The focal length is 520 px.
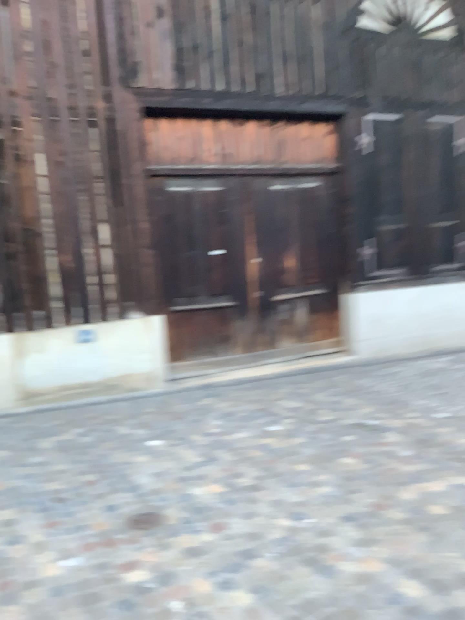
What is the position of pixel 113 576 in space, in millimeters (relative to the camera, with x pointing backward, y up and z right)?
(-2303, -1206, -519)

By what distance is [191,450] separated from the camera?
369 cm

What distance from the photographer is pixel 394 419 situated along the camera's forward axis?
413 centimetres

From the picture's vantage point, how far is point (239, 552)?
8.00ft

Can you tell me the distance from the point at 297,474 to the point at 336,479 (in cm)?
24

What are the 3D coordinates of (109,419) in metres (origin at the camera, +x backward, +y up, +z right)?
(-4.49, -1.00, -1.05)

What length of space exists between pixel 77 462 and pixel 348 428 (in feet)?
6.52

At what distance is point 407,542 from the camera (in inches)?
96.1

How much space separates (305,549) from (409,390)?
287 centimetres

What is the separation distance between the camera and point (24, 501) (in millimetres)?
3023

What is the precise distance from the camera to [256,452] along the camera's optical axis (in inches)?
141

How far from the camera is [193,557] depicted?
2422 millimetres

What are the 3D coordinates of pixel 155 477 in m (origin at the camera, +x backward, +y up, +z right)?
(-3.28, -1.09, -0.48)

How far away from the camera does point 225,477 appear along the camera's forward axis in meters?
3.23

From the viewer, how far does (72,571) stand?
235 centimetres
